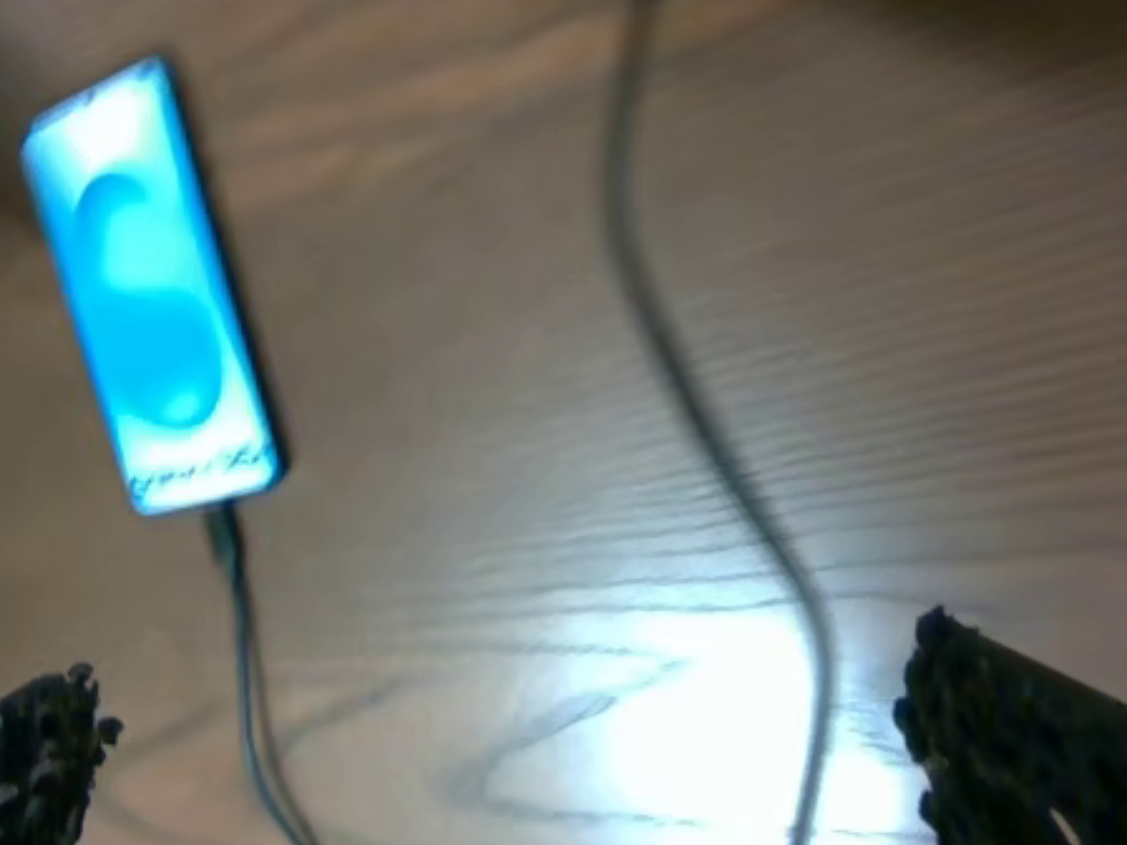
I'm curious how long the phone at 106,157 is.
(A) 265 mm (B) 157 mm
(B) 157 mm
How far does the phone at 106,157 lie from the point of view of this shot?
(A) 457 mm (B) 296 mm
(B) 296 mm
